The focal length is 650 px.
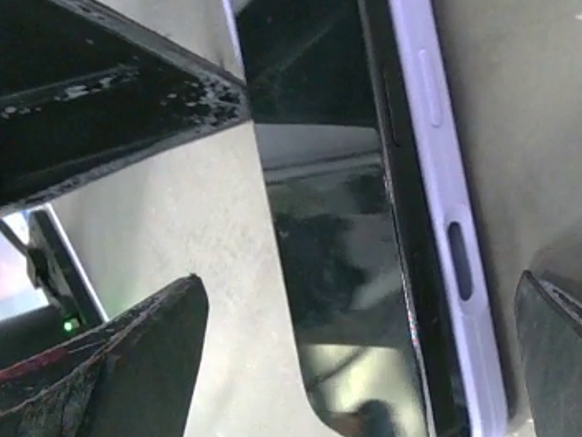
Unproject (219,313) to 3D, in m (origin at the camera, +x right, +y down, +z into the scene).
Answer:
(-0.031, 0.042, 0.297)

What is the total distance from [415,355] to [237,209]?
12.1 cm

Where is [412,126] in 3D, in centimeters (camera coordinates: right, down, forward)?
(2.7, -2.1, 14.2)

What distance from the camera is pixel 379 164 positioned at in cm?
14.4

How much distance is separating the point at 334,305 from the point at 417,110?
2.42 inches

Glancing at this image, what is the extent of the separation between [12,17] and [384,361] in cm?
12.3

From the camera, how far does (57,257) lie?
1.595 ft

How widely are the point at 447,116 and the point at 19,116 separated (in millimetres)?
107

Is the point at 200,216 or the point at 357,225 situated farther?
the point at 200,216

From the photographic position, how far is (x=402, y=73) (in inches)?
5.54

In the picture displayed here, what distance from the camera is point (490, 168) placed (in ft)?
0.475

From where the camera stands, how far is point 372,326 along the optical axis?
0.533ft

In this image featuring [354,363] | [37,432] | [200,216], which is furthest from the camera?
[200,216]

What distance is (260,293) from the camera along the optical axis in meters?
0.258

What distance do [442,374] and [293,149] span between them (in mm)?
70

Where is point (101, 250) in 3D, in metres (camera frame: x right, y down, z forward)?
(-0.116, 0.020, 0.421)

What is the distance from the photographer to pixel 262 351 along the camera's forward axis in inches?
10.68

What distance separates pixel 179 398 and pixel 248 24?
0.099m

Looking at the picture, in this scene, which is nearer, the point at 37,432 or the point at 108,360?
the point at 37,432

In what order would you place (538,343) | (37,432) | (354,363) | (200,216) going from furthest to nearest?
(200,216) → (354,363) → (538,343) → (37,432)

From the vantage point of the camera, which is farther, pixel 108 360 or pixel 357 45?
pixel 357 45

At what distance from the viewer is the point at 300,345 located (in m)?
0.201

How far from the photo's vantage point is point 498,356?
0.500 ft
